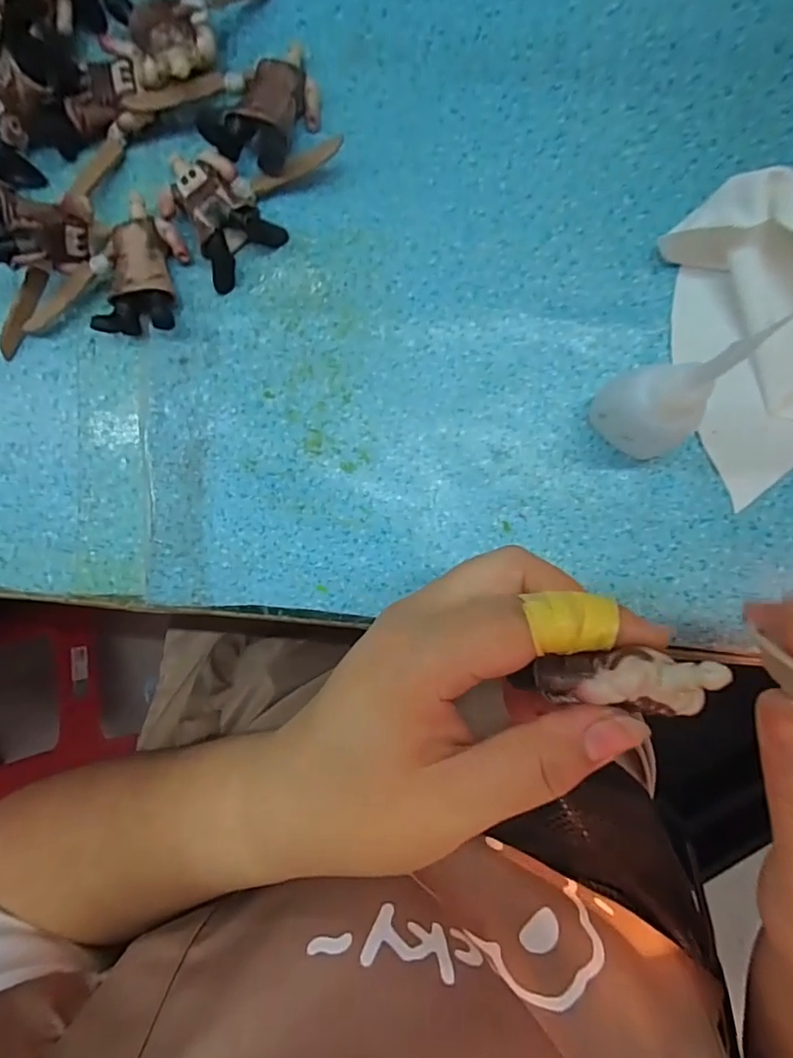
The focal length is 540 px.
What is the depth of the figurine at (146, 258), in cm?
23.7
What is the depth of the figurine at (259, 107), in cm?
23.3
